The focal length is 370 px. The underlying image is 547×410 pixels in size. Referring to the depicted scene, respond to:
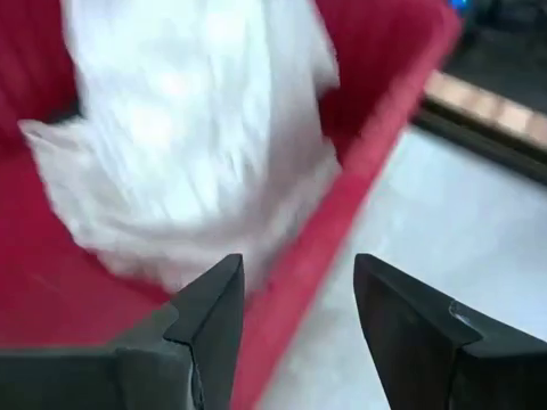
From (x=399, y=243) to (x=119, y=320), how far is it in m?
0.342

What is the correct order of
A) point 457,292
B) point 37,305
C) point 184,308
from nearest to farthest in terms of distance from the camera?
point 184,308 → point 37,305 → point 457,292

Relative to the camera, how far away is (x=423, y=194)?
53.7 cm

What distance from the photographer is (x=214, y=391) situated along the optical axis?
0.072m

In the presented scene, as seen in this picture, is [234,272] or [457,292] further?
[457,292]

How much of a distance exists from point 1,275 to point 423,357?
0.388 meters

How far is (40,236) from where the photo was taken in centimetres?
36.4

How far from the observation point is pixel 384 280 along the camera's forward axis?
8.5 cm

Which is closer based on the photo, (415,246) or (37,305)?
(37,305)

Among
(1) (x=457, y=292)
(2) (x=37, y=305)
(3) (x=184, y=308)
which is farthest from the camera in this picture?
(1) (x=457, y=292)

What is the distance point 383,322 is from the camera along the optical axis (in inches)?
3.33

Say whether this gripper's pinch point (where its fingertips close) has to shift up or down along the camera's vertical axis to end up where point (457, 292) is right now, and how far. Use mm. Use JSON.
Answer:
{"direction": "down", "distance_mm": 84}

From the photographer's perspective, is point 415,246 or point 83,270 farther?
point 415,246

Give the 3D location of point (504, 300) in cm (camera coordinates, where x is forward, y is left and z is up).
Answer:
(44.5, -27.7, -11.4)

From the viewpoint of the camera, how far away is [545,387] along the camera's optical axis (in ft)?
0.138

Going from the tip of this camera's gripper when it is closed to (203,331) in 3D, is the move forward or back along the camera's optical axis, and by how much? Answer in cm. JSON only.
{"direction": "back", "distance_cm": 4.6}

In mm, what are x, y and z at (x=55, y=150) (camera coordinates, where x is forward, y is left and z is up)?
(393, 238, 59)

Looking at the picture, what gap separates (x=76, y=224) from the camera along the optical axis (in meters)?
0.362

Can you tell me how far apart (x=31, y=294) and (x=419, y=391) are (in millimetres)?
360

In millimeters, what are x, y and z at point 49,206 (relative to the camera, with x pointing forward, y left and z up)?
(385, 239, -2)

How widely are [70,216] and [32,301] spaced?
8.8 centimetres

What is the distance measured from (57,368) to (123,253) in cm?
33.9

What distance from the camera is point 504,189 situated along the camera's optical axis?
562 mm

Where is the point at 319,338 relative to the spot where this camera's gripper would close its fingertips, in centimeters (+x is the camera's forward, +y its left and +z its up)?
(28.4, -4.2, -12.3)

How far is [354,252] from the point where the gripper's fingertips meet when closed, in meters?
0.368

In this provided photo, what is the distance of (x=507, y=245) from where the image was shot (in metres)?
0.497

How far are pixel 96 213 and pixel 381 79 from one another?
33.5 cm
